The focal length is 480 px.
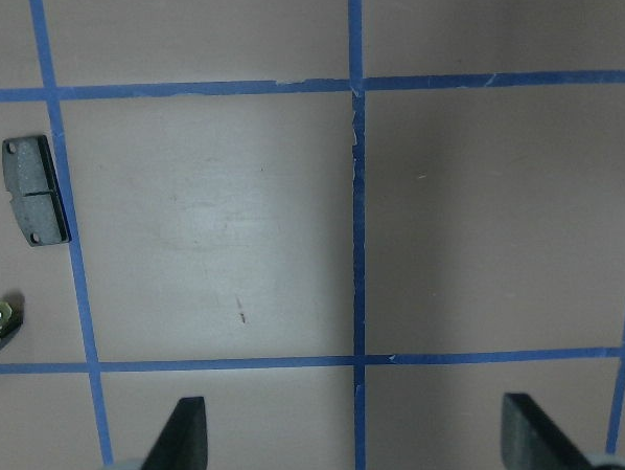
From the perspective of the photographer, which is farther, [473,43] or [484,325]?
[484,325]

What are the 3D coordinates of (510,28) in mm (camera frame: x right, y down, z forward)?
(151, -158, 369)

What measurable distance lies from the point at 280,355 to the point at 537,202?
0.259 metres

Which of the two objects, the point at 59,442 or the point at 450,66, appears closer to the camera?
the point at 450,66

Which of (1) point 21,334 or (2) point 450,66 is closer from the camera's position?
(2) point 450,66

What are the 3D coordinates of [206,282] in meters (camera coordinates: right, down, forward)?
(-0.093, 0.041, 0.424)

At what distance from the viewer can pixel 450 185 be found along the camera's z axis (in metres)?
0.401

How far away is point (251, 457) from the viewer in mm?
470

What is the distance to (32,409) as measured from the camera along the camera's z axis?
0.457m

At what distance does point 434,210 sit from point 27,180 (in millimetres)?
334

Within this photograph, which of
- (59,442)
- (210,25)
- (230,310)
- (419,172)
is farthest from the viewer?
(59,442)

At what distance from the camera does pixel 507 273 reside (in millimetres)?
420

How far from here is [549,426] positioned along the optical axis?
0.402 feet

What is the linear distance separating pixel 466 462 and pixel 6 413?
44.2 centimetres

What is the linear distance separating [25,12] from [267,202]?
23.3cm

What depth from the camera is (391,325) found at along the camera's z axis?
0.434 m

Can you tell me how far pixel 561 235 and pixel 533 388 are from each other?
148 mm

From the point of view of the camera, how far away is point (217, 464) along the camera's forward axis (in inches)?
18.61

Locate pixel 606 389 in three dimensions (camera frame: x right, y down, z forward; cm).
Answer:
(27.3, 14.4, 45.0)

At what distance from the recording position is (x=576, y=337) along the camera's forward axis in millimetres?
436

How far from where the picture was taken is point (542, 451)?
11.9cm

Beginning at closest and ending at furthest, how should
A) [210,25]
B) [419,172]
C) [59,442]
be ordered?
[210,25]
[419,172]
[59,442]

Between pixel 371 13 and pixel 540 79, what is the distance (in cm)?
14.2
